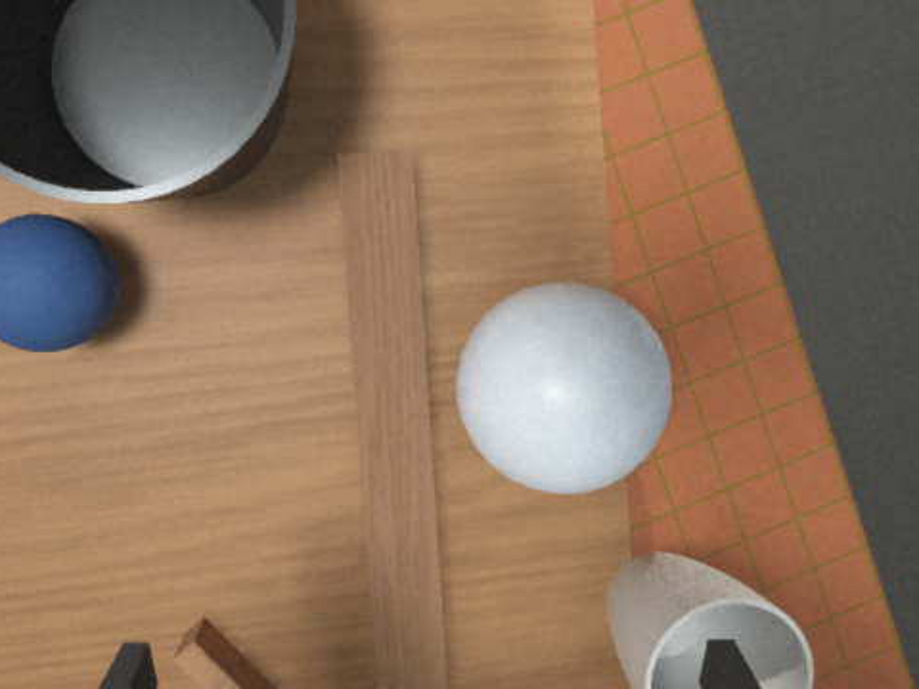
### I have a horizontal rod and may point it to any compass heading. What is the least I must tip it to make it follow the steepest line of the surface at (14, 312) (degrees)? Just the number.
23

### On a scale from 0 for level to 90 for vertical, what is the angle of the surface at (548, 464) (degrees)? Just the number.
40

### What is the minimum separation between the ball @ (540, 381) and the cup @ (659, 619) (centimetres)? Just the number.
4.1

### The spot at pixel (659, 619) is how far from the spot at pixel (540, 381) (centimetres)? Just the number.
8.9

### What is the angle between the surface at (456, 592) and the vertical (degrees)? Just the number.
90

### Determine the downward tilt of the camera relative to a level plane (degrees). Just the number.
80

